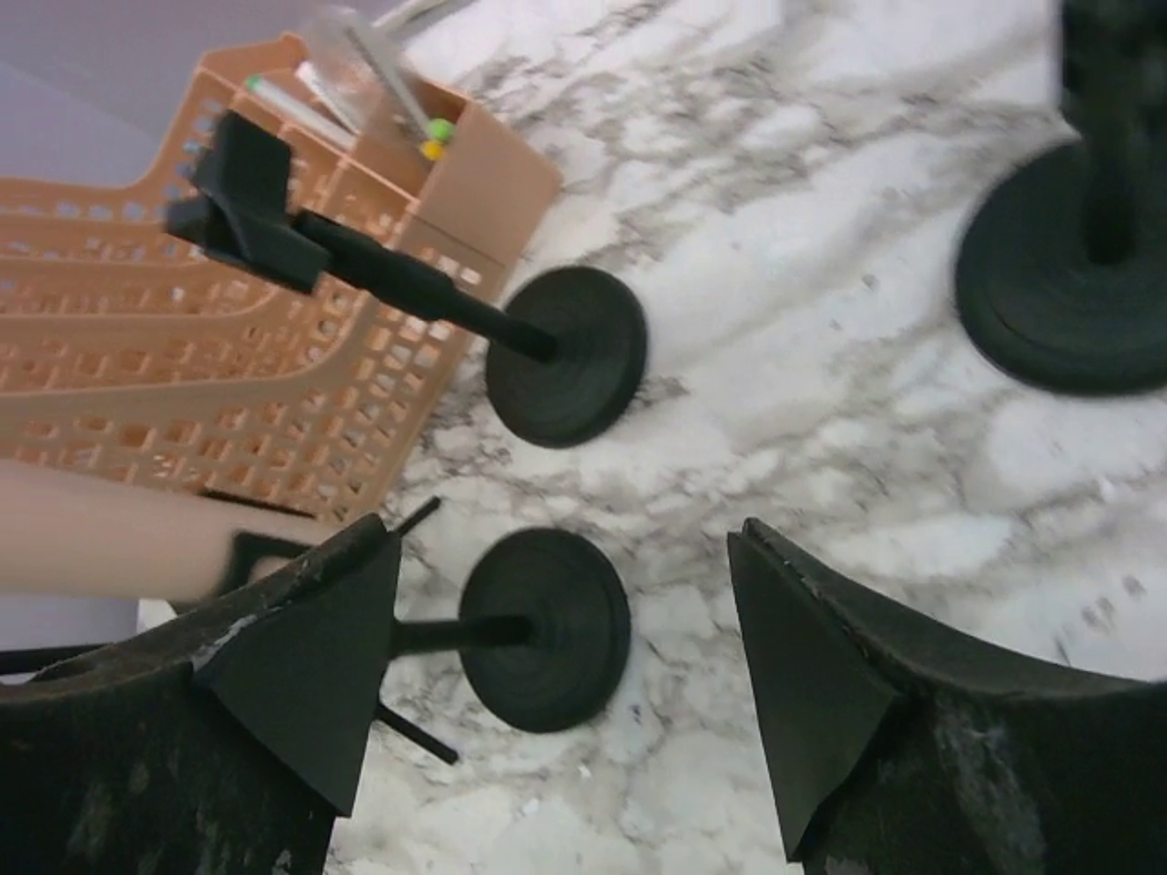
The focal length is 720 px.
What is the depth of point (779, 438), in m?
0.353
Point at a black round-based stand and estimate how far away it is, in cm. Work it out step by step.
Location: (560, 400)
Endpoints: (533, 443), (603, 271)
Size in the image = √((603 − 533)² + (443 − 271)²) = 186 px
Physical size ≈ 10.7 cm
Depth = focal length × physical size ÷ size in the image = 720 × 10.7 ÷ 186 = 41.4 cm
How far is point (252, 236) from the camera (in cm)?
21.8
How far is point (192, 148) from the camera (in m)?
0.585
